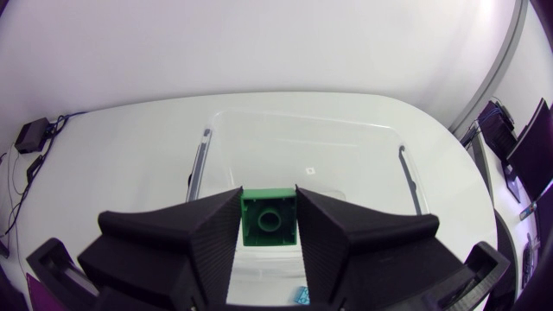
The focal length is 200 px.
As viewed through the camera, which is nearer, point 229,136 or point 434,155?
point 229,136

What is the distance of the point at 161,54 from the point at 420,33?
0.81 meters

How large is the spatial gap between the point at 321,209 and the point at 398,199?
0.44m

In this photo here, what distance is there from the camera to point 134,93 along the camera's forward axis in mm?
468

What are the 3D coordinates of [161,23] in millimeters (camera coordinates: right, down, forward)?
(-247, -270, 343)

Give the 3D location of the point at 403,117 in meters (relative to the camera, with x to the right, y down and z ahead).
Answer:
(0.477, -0.081, 0.573)

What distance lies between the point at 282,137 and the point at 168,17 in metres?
0.38

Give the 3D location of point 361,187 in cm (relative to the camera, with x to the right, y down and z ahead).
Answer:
(20.5, 10.4, 38.8)

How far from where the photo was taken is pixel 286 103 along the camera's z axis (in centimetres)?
53.5

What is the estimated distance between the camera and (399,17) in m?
0.40

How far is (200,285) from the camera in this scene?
0.138ft

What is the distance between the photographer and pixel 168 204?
32.4 centimetres

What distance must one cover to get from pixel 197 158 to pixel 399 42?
672 mm

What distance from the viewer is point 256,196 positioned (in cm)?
10.0

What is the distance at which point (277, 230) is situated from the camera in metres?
0.10

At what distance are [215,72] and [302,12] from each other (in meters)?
0.27

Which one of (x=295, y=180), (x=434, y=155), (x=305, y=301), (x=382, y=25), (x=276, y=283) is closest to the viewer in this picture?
(x=305, y=301)

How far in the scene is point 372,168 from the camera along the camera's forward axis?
1.395 feet

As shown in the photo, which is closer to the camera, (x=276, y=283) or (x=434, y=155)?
(x=276, y=283)

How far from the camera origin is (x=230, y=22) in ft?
1.27

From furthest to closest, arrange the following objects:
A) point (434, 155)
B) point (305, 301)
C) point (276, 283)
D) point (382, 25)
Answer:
1. point (434, 155)
2. point (382, 25)
3. point (276, 283)
4. point (305, 301)

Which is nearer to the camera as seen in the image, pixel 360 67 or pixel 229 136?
pixel 229 136

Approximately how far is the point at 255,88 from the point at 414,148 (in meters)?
0.53
